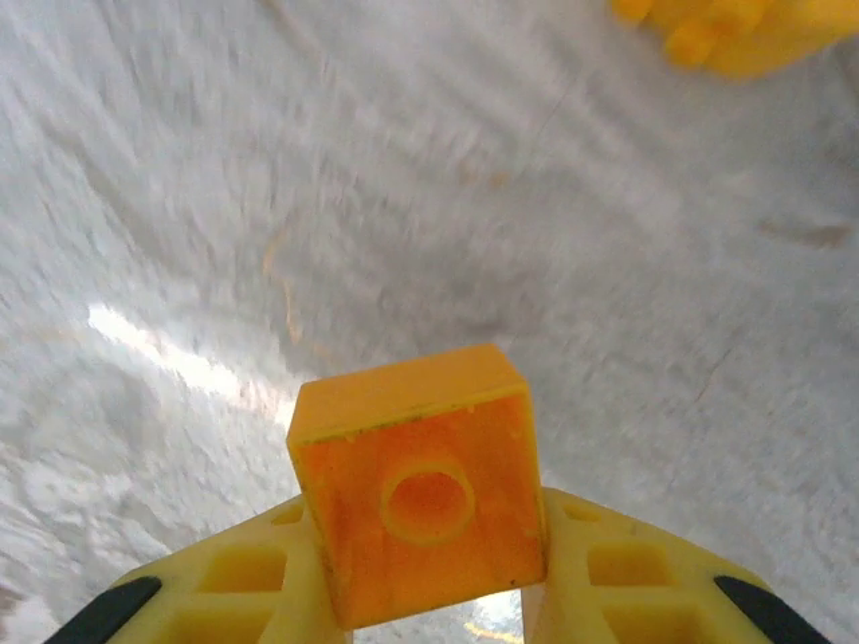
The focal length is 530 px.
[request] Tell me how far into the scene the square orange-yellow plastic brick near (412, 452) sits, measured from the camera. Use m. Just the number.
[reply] 0.071
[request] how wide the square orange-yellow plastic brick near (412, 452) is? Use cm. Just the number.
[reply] 3.2
